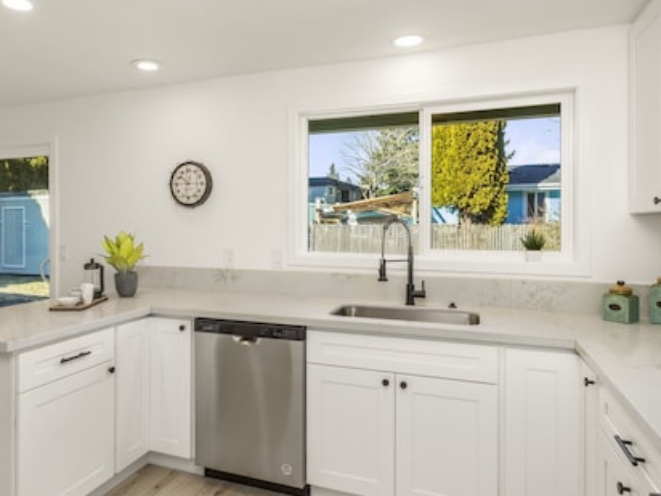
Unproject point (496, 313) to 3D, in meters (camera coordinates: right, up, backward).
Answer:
(0.80, -0.31, -2.49)

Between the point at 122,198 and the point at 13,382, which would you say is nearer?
the point at 13,382

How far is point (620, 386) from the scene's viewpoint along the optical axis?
4.88ft

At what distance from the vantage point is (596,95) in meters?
2.52

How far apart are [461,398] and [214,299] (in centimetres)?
144

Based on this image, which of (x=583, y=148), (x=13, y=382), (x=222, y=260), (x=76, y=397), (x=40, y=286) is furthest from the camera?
(x=40, y=286)

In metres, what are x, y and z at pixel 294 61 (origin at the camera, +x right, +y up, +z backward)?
(-0.23, 1.14, -2.83)

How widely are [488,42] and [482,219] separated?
0.97m

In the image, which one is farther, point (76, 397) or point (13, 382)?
point (76, 397)

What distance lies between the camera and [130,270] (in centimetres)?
292

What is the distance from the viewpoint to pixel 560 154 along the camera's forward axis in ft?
8.87

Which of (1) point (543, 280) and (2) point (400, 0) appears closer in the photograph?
(2) point (400, 0)

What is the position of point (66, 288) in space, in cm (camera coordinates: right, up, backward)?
(-205, -31, -353)

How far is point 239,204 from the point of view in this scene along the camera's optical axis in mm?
3125

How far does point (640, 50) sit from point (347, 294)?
187 cm

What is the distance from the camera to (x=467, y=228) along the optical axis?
2846mm

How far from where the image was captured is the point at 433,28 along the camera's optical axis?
7.86 feet

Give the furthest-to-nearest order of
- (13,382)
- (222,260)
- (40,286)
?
(40,286), (222,260), (13,382)

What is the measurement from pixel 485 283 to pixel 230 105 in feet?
6.32

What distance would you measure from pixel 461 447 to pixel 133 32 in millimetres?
2488

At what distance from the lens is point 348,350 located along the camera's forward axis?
2290mm

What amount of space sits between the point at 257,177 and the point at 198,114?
25.0 inches

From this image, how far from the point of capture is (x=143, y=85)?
3221mm
